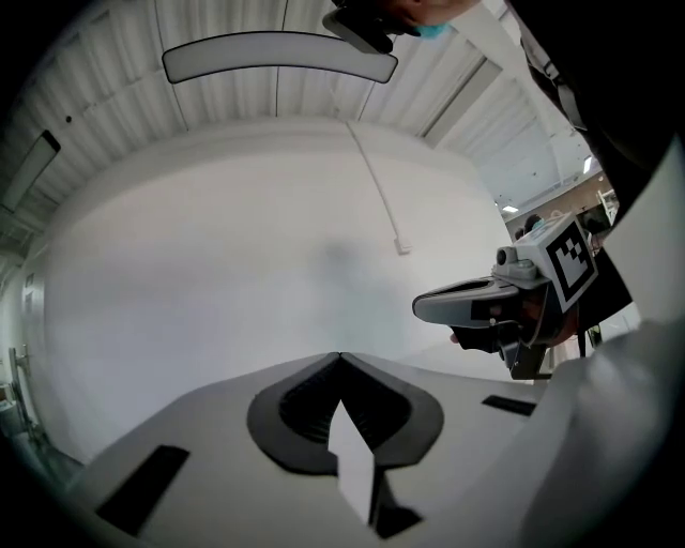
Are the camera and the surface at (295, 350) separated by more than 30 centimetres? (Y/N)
Y
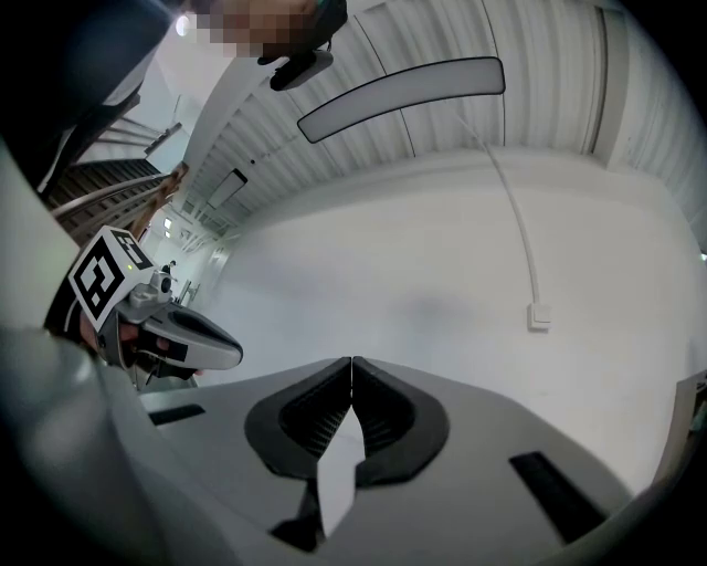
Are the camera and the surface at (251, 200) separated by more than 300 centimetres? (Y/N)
N
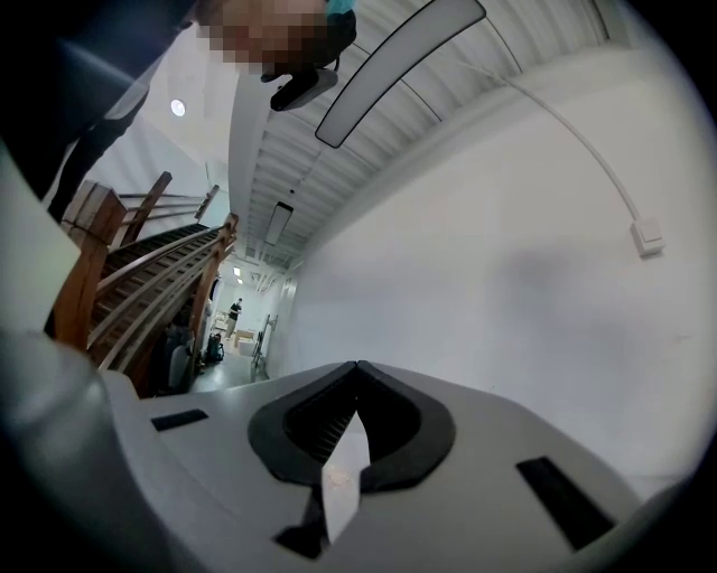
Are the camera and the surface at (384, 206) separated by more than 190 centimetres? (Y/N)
N
